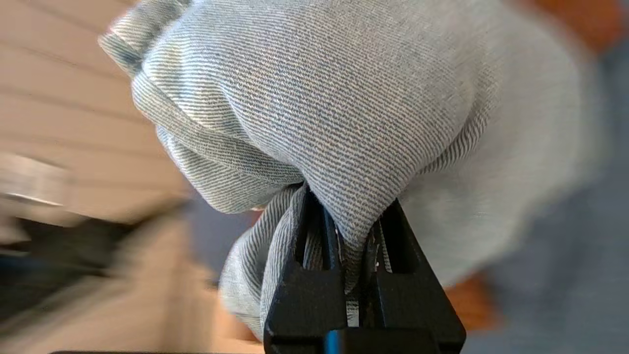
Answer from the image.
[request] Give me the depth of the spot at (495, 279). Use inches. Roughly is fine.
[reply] It's about 11in away.
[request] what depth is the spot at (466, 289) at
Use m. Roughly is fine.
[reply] Its depth is about 0.29m.
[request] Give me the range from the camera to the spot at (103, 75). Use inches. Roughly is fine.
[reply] 39in, roughly.
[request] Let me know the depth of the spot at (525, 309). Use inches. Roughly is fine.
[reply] About 10in.
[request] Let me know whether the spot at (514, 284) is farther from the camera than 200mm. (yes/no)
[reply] Yes.
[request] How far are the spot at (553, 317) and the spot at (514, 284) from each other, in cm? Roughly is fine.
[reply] That's roughly 3cm.
